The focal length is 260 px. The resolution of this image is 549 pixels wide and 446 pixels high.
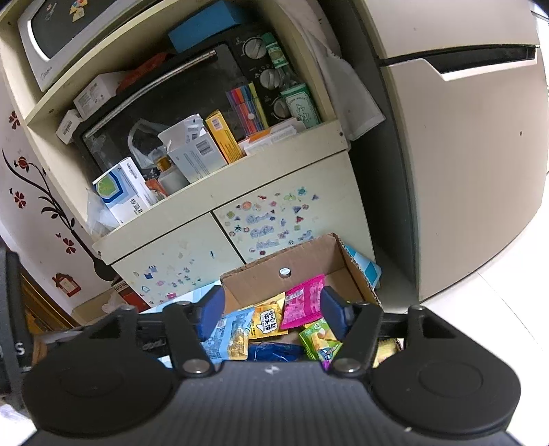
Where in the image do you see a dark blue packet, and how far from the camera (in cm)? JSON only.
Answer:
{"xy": [271, 353], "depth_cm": 24.4}

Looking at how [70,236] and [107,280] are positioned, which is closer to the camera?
[70,236]

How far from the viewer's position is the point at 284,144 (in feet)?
1.29

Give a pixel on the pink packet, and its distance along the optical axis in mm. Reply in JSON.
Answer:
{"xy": [305, 302], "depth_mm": 333}

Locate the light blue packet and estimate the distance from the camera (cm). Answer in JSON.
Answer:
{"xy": [228, 331], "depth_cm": 27.5}

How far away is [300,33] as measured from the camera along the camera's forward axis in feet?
1.00

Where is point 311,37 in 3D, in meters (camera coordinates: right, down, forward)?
(0.060, -0.295, 0.305)

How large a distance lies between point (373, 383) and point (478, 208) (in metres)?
0.54

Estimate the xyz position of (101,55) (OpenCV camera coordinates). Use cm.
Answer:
(-28.9, -29.8, 28.1)

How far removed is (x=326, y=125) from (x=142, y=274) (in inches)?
18.04

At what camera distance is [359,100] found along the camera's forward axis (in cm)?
39.0

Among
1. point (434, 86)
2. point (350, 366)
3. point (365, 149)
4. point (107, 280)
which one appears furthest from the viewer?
point (107, 280)

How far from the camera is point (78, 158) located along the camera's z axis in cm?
43.6

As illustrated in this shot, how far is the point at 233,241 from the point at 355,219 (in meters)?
0.24

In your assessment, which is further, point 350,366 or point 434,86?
point 434,86

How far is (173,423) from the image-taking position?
36 mm

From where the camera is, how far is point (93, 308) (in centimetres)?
110.0

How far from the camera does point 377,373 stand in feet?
0.17

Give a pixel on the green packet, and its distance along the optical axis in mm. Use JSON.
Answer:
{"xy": [320, 338], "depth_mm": 269}

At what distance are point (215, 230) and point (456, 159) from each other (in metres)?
0.44

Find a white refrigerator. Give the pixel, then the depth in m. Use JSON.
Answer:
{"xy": [463, 154], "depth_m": 0.331}

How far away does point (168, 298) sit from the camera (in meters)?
0.53

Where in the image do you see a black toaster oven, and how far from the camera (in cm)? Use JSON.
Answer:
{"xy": [172, 103], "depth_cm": 42.2}
